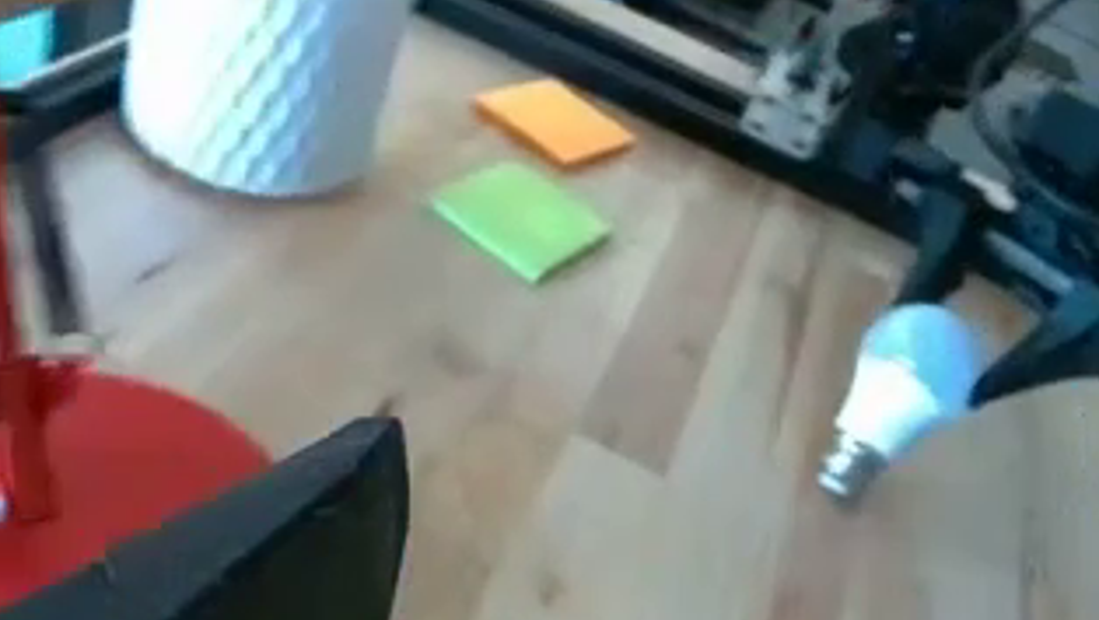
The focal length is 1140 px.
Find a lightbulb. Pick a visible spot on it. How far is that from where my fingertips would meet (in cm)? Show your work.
Where the fingertips would meet: pixel (777, 469), depth ≈ 11.0 cm
Lightbulb: pixel (918, 366), depth ≈ 50.4 cm
Ahead = object depth − fingertip depth = 50.4 − 11.0 = 39.4 cm
Right of the fingertips ≈ 9.9 cm
Down from the fingertips ≈ 2.3 cm
Straight-line distance = √(ahead² + right² + down²) = √(39.4² + 9.9² + 2.3²) = 40.7 cm
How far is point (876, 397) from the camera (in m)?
0.50
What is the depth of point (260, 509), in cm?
8.3
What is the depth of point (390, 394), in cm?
46.3
